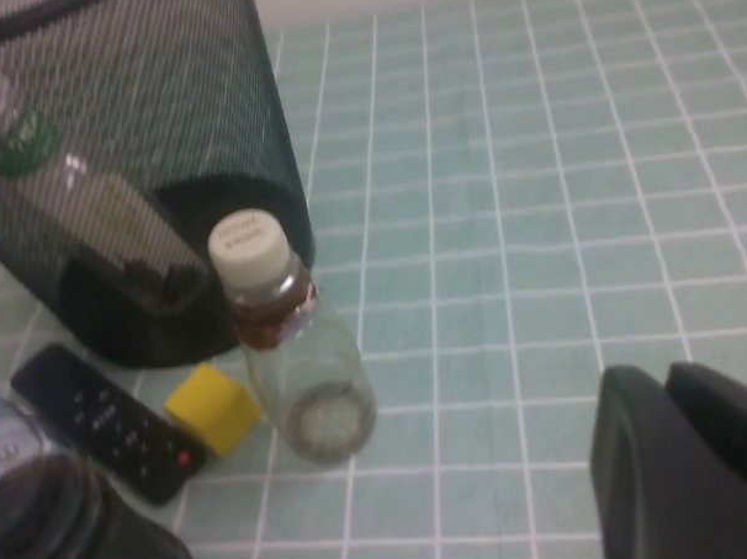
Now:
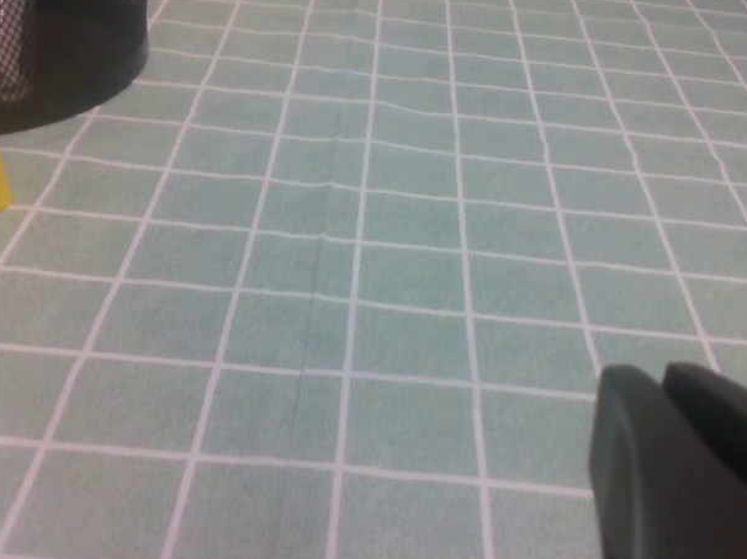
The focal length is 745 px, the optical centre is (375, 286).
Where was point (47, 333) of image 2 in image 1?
[317, 529]
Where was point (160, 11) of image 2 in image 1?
[310, 186]
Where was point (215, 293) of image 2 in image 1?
[419, 474]
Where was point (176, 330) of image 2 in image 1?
[401, 513]
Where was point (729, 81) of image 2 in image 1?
out of view
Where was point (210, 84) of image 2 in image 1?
[369, 260]
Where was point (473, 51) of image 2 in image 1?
[576, 164]
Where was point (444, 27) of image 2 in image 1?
[546, 141]
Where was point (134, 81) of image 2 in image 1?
[311, 273]
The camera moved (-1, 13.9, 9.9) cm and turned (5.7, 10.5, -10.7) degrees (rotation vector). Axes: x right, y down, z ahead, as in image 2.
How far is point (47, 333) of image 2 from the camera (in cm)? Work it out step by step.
Match in image 1: (317, 529)
Lens distortion: small
Without the rotation = (317, 529) rotated by (-5.7, -10.5, 10.7) degrees = (116, 595)
Disparity in y = 595 - 333 = 262 px
Pixels from centre = 595 - 286 = 309 px
Depth = (focal length · move down - pixels from centre · move ahead) / disparity = (745 · 13.9 - 309 · 9.9) / 262 = (10355.5 - 3059.1) / 262 = 7296.4 / 262 = 27.8 cm
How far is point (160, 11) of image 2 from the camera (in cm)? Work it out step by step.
Match in image 1: (310, 186)
Lens distortion: small
Without the rotation = (310, 186) rotated by (-5.7, -10.5, 10.7) degrees = (184, 235)
Disparity in y = 235 - 11 = 224 px
Pixels from centre = 235 - 286 = -51 px
Depth = (focal length · move down - pixels from centre · move ahead) / disparity = (745 · 13.9 - (-51) · 9.9) / 224 = (10355.5 - (-504.9)) / 224 = 10860.4 / 224 = 48.5 cm
